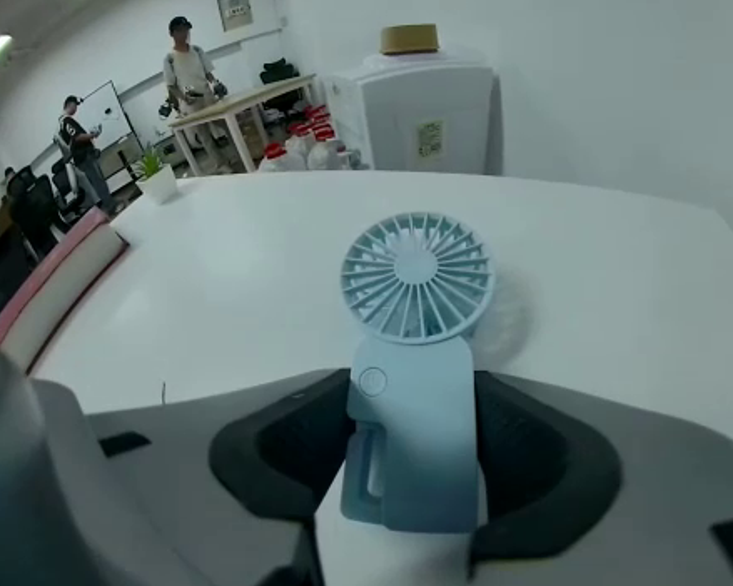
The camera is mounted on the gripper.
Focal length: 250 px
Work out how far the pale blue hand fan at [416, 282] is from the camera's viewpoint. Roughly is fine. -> 110 mm
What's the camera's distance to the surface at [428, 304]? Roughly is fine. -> 107 mm
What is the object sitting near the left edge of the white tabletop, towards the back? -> It is a small green plant in a white pot.
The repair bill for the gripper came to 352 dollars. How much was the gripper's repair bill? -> 352 dollars
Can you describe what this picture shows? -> A gripper holds a light blue handheld fan over a white table, with two people in caps standing in the background of a white-walled room.
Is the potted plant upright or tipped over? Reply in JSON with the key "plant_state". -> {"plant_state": "upright"}
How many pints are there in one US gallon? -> There are 8 pints in one US gallon.
